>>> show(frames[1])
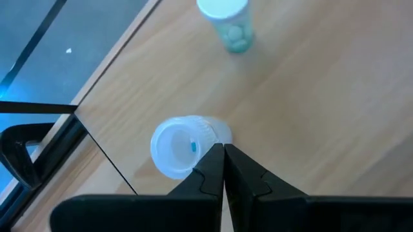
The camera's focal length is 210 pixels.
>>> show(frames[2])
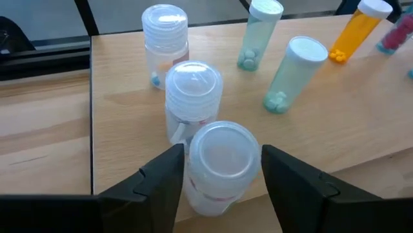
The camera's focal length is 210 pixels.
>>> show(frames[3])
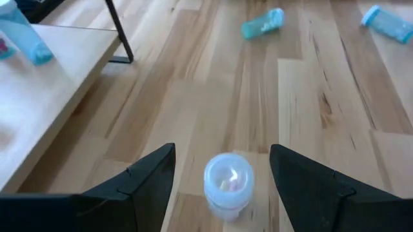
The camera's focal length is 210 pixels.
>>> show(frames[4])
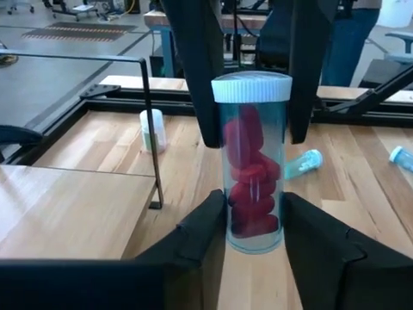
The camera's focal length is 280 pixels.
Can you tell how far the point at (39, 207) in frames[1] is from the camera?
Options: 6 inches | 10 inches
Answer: 10 inches
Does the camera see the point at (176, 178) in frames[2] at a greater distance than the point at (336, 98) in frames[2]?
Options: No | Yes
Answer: No
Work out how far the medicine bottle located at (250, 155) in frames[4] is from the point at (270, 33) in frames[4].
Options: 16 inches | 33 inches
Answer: 16 inches
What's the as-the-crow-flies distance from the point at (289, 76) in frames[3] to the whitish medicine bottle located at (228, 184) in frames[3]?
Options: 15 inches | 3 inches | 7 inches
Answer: 7 inches
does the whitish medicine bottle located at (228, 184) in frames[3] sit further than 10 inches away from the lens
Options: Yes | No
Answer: No
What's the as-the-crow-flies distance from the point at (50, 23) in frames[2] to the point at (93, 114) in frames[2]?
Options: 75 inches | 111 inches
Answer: 75 inches
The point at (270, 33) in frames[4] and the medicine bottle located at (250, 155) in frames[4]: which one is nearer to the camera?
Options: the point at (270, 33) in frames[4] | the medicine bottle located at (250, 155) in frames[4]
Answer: the medicine bottle located at (250, 155) in frames[4]
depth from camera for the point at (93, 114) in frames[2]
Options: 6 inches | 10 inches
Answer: 6 inches
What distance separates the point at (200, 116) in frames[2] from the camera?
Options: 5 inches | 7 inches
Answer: 5 inches
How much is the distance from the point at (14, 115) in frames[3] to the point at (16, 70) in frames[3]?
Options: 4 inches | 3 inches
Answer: 3 inches
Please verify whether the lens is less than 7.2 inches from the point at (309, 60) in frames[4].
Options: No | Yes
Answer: Yes
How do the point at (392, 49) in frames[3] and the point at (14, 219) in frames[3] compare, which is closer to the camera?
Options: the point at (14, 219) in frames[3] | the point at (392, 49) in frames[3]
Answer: the point at (14, 219) in frames[3]
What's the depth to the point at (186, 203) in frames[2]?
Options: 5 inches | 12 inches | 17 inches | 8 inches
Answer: 5 inches
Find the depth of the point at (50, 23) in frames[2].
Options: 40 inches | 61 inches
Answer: 61 inches
